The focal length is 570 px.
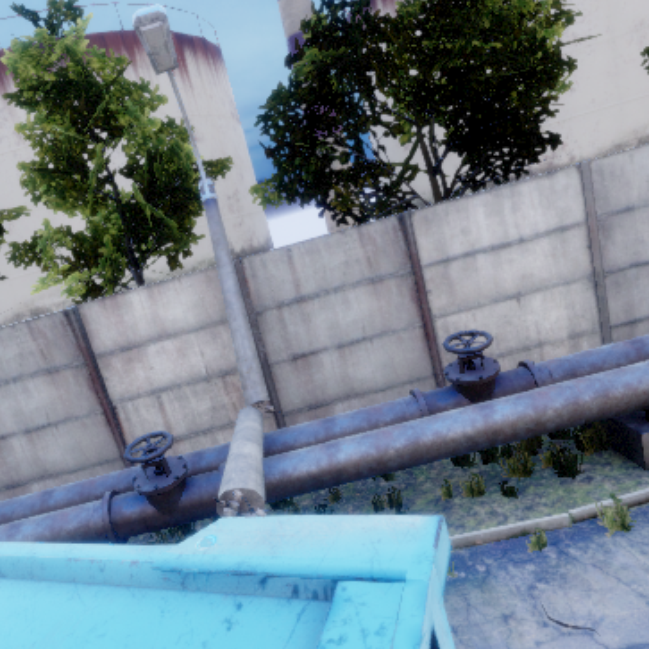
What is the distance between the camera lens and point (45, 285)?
14501 millimetres

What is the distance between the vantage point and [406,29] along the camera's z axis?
40.5 feet

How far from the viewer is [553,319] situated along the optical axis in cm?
1032

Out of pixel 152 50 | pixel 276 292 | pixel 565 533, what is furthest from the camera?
pixel 276 292

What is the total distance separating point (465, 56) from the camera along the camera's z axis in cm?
1287

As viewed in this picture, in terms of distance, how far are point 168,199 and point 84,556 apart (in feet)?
42.4

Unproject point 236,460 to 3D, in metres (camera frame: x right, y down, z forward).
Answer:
(-1.04, 1.59, 6.46)

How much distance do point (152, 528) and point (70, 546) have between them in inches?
178

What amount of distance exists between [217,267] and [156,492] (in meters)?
3.95

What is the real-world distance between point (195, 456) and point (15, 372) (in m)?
3.89

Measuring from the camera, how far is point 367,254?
32.2 feet

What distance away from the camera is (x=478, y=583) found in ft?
20.1

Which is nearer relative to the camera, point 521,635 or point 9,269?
point 521,635

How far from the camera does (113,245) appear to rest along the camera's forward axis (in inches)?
629

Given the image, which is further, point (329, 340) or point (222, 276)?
point (329, 340)

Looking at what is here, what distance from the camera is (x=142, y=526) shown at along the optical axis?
7.07 m

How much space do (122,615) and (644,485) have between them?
268 inches

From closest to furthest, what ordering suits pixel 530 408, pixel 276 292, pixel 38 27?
1. pixel 530 408
2. pixel 276 292
3. pixel 38 27

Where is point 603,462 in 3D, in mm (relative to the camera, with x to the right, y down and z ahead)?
(3684, 1881, 8006)

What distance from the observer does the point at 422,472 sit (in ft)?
28.9

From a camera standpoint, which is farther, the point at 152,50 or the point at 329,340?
the point at 329,340

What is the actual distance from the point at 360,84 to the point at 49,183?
832cm

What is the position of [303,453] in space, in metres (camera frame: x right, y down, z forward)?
(-0.30, 1.69, 7.32)
